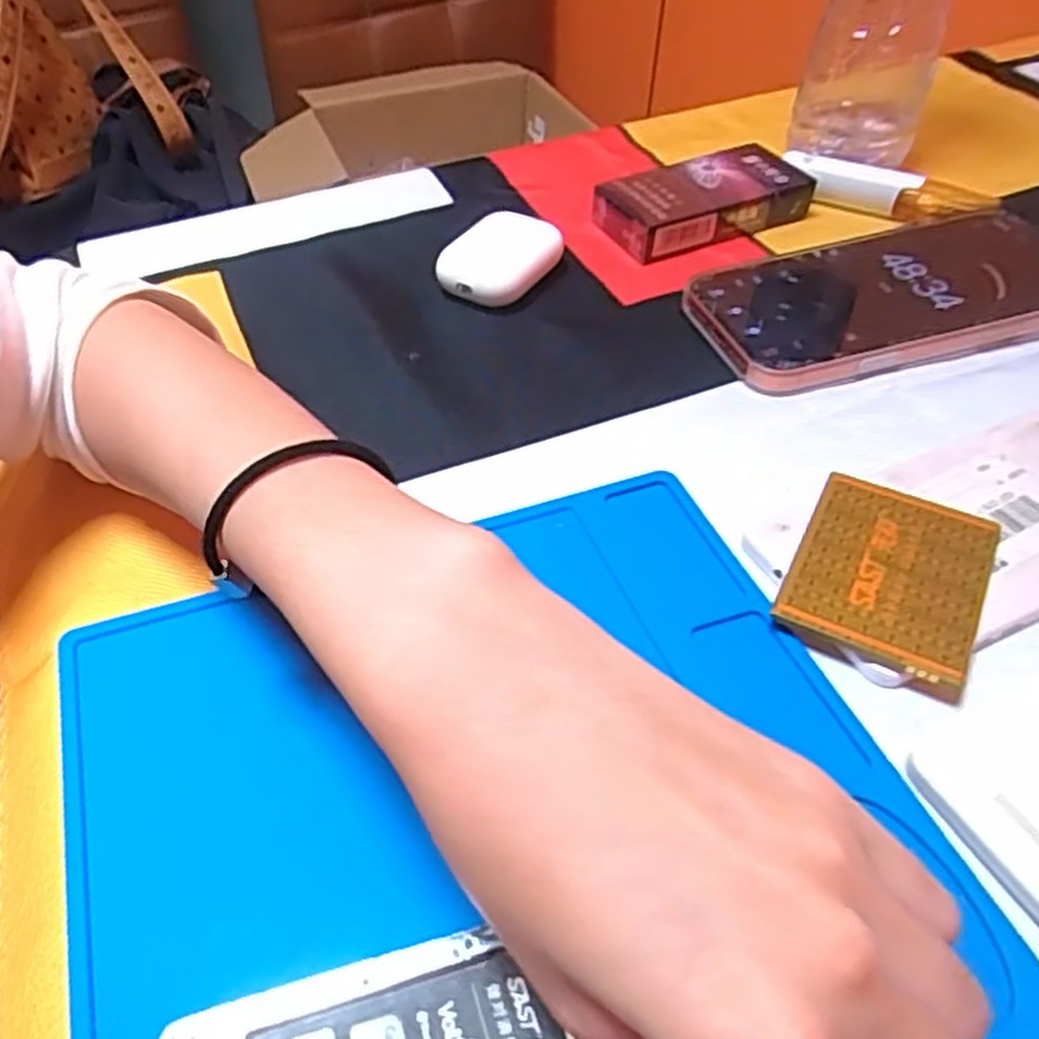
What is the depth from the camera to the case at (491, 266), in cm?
41.7
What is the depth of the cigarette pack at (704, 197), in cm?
44.5
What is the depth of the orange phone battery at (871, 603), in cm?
28.2
